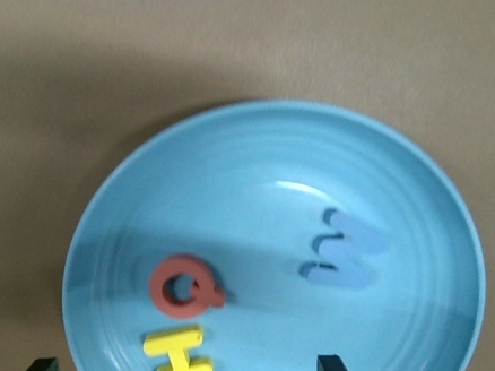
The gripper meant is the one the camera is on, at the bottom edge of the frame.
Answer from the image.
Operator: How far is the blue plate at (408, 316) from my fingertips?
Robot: ~12.4 centimetres
